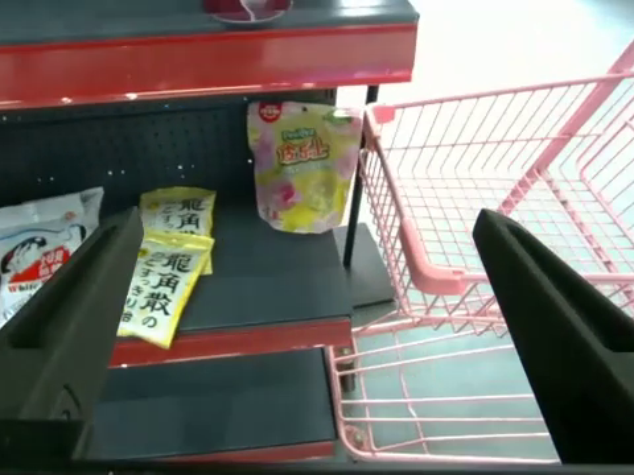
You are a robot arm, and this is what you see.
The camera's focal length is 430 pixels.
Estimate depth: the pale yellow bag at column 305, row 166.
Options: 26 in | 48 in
26 in
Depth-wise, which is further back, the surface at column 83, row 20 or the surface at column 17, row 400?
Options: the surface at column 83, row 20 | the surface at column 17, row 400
the surface at column 83, row 20
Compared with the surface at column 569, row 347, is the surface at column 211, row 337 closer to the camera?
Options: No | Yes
No
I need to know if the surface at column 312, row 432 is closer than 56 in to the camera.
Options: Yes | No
Yes
